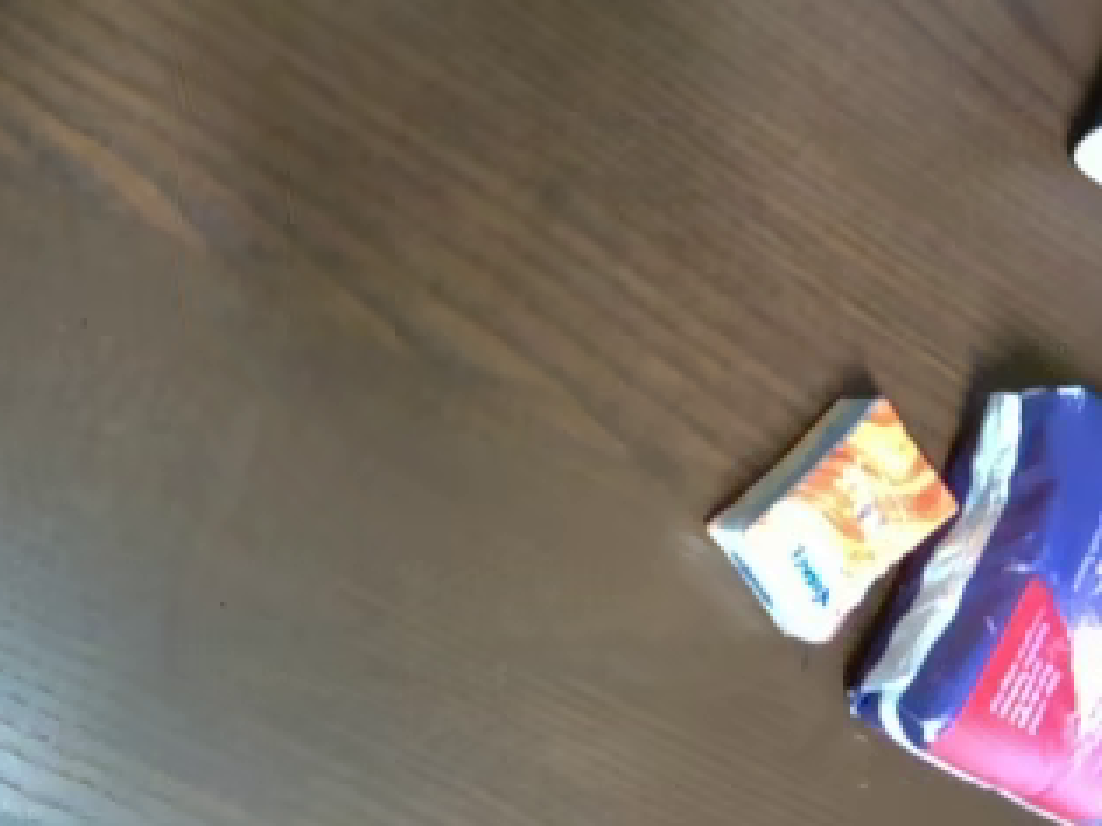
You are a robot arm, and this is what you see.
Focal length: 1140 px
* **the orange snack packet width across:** 2.0 inches
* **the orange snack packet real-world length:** 2.9 inches
